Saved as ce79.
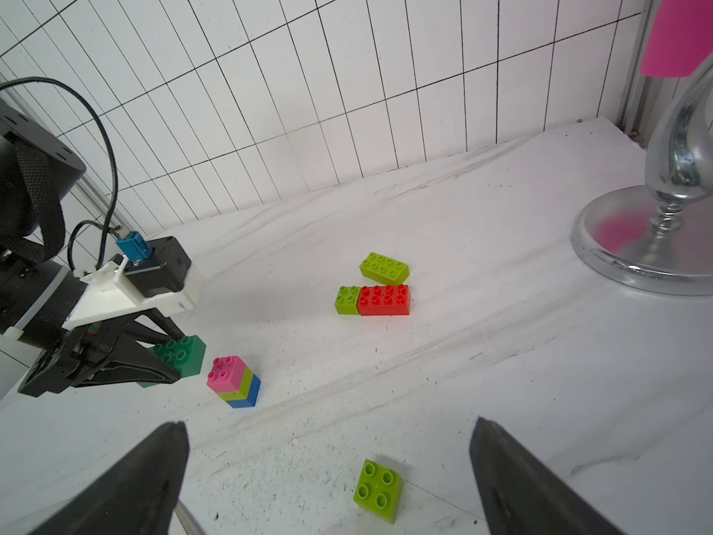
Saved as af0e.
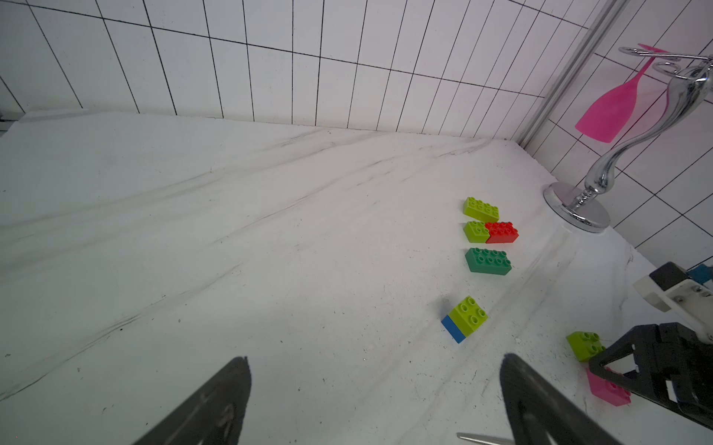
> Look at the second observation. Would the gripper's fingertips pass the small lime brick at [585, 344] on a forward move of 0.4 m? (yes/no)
yes
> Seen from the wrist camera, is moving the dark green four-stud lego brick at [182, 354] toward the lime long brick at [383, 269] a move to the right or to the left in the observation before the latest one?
right
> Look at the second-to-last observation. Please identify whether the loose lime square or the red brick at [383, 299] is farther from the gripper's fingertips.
the red brick
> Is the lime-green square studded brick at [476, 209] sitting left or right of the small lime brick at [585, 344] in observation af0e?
left
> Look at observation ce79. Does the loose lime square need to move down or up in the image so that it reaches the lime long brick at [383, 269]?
up
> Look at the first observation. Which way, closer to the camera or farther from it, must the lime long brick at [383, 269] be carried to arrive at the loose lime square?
closer
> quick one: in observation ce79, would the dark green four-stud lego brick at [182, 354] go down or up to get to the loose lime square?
down
